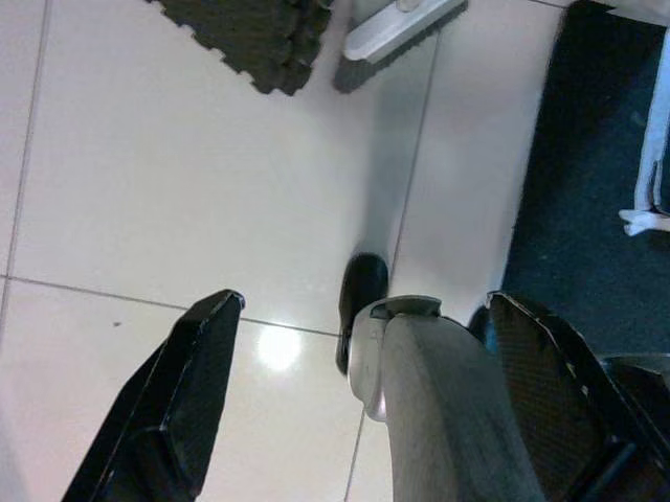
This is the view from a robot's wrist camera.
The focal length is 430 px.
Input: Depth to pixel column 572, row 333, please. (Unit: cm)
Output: about 8.5 centimetres
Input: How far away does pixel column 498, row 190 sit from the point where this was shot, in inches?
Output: about 26.1 inches
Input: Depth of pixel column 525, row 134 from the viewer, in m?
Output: about 0.658 metres
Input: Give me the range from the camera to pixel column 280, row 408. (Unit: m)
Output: about 0.684 metres
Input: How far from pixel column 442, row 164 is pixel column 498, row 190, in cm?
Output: about 9.9 centimetres
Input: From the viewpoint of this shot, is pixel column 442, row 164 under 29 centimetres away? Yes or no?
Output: no
